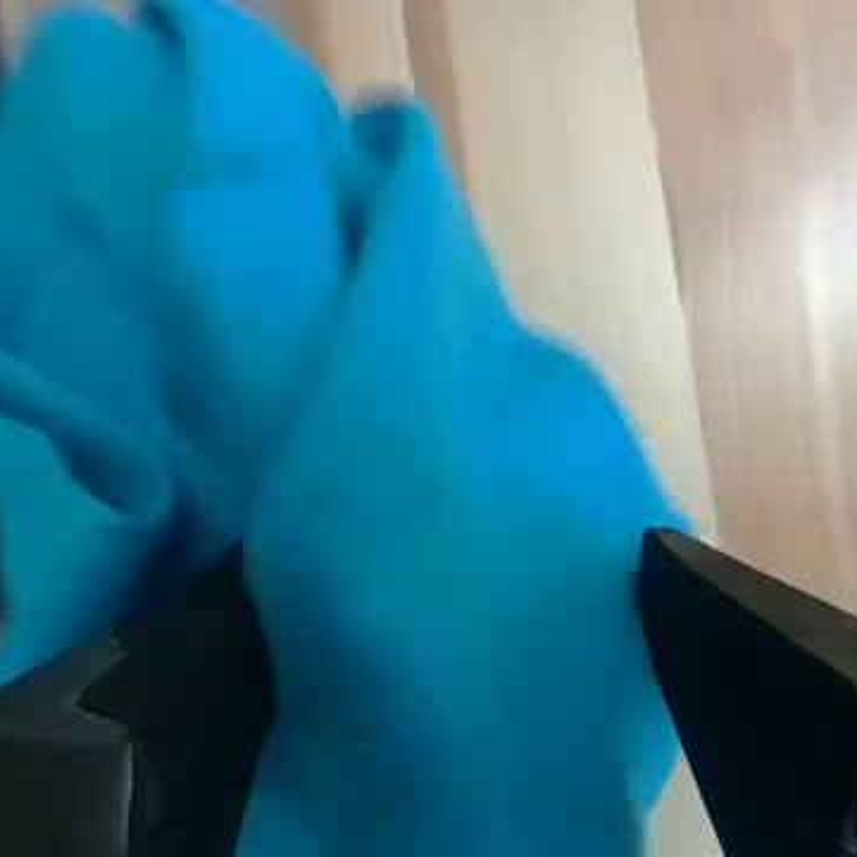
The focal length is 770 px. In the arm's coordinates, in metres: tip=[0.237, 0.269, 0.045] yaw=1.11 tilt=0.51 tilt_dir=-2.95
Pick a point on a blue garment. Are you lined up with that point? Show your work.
Blue garment: pixel (424, 477)
Where the gripper would land: (459, 563)
Gap right in the image ≈ -0.001 m
Gap up in the image ≈ 0.013 m
Image right, in the arm's axes = (cos(yaw), sin(yaw)) = (cos(1.11), sin(1.11)) = (0.445, 0.896)
Image up, in the arm's axes = (-sin(yaw), cos(yaw)) = (-0.896, 0.445)
Move = gap right × image right + gap up × image up = -0.001 × (0.445, 0.896) + 0.013 × (-0.896, 0.445) = (-0.012, 0.005) m
Target = tip + move = (0.237, 0.269) + (-0.012, 0.005) = (0.225, 0.274) m
Length of the move = √((-0.012)² + 0.005²) = 0.013 m
Lined up (within 0.02 m)? 0.013 < 0.02, so yes
